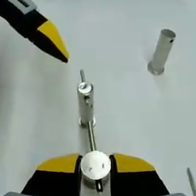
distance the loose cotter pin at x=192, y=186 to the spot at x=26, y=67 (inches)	10.3
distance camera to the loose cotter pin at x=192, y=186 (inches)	5.8
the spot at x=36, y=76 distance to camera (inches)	8.8
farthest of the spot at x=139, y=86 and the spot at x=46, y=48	spot at x=139, y=86
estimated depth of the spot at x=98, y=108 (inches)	7.9
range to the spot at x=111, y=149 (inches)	6.8
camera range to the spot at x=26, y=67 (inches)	9.1
